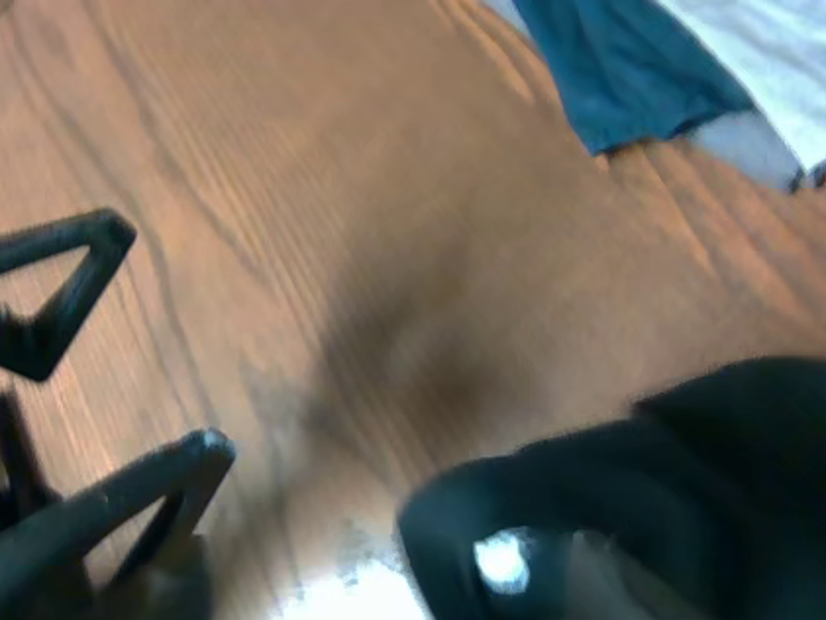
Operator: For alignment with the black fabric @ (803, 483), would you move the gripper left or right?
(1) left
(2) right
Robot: 2
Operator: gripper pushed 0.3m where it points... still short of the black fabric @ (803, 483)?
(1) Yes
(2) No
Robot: 2
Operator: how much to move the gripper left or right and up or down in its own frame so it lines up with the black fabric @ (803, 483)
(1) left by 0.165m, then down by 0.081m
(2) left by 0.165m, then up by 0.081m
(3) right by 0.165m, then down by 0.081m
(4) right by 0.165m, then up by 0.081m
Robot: 3
